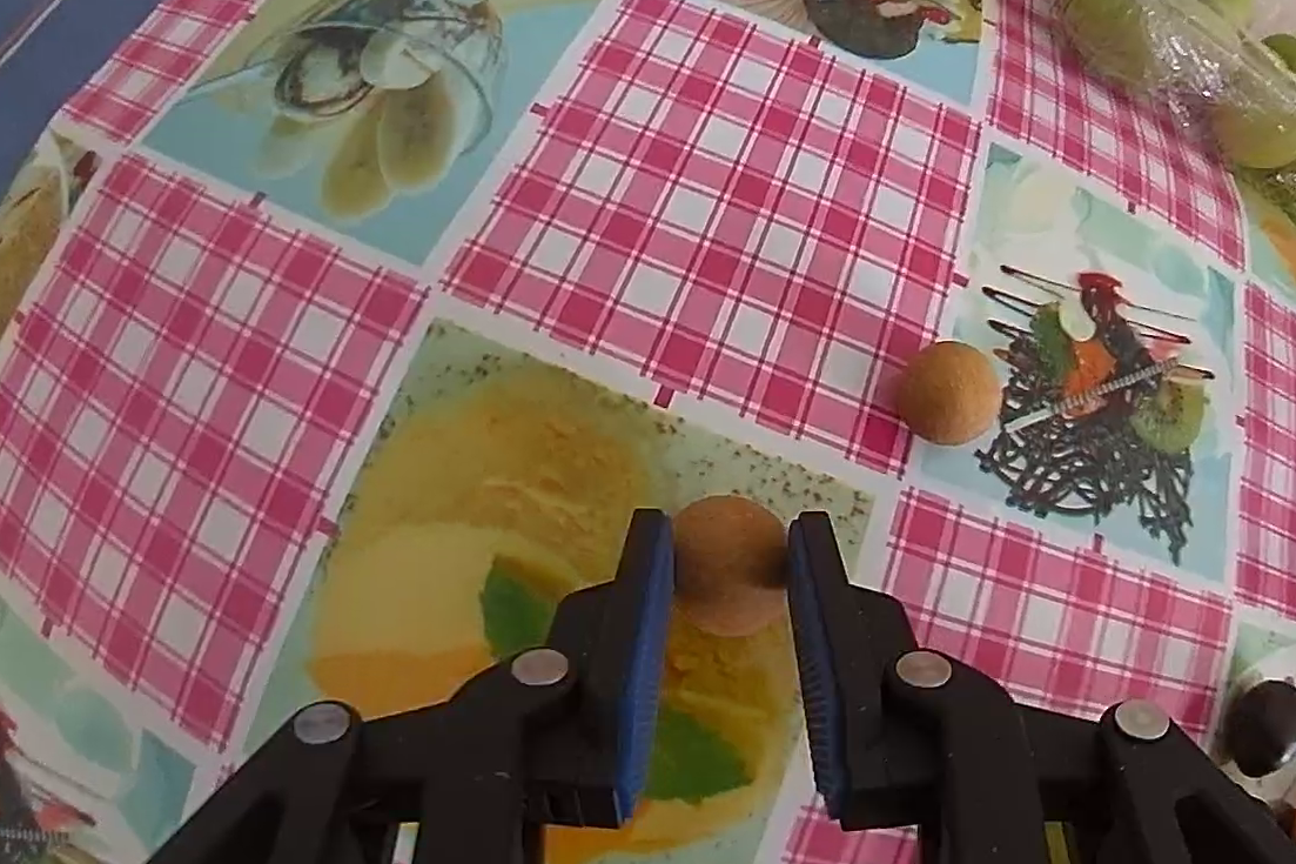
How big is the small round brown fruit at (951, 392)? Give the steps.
Physical size ~ 2.5 cm
Edges: (922, 438), (979, 351)
Size in pixels = sqrt((979 - 922)**2 + (438 - 351)**2) = 104 px
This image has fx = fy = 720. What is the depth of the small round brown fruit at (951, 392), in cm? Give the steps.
Distance = focal length * physical size / size in pixels = 720 * 2.5 / 104 = 17.3 cm
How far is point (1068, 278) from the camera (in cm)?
20.7
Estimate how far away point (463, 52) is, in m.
0.197
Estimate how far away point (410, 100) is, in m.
0.187
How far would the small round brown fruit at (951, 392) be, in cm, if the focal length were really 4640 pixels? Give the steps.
Distance = focal length * physical size / size in pixels = 4640 * 2.5 / 104 = 111.5 cm
